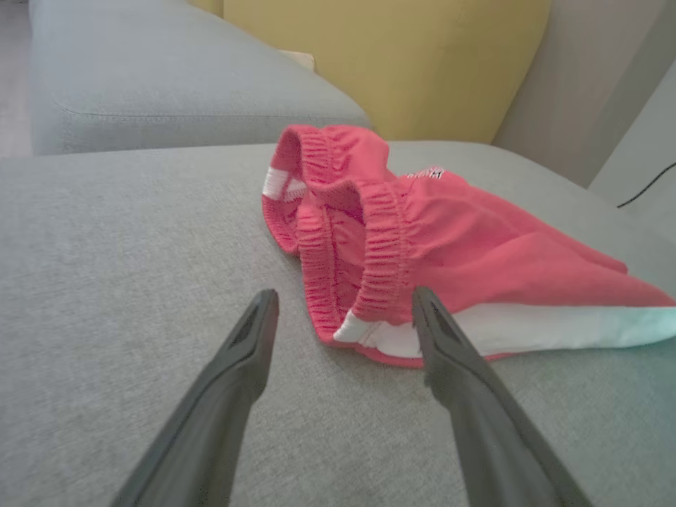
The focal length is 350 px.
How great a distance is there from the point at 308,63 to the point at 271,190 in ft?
2.730

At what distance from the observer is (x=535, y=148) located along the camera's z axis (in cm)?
80.0

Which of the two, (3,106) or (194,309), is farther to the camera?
(3,106)

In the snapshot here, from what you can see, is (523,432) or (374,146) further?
(374,146)

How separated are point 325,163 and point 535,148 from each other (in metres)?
0.804

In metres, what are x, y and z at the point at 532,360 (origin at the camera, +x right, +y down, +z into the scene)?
(0.115, 0.063, 0.197)

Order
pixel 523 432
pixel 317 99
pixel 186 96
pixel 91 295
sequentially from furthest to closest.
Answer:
1. pixel 317 99
2. pixel 186 96
3. pixel 91 295
4. pixel 523 432

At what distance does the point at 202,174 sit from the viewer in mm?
285

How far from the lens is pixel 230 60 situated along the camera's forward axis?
0.657 meters

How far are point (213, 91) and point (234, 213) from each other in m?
0.400

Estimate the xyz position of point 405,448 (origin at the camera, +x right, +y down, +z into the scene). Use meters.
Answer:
(0.029, 0.084, 0.142)

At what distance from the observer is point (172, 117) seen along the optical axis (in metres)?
0.494

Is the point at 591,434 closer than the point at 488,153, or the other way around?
the point at 591,434

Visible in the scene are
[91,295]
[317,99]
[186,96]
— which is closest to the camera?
[91,295]

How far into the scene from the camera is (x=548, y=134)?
2.535 ft

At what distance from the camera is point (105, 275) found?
176mm

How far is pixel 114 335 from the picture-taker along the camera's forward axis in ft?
0.494

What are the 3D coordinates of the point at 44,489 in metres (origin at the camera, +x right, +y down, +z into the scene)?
(-0.095, 0.077, 0.104)

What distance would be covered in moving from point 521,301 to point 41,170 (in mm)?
332

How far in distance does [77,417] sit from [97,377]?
1.6 centimetres

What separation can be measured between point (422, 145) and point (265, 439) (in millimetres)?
451

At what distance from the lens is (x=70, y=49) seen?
574mm

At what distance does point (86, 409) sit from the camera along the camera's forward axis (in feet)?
0.410
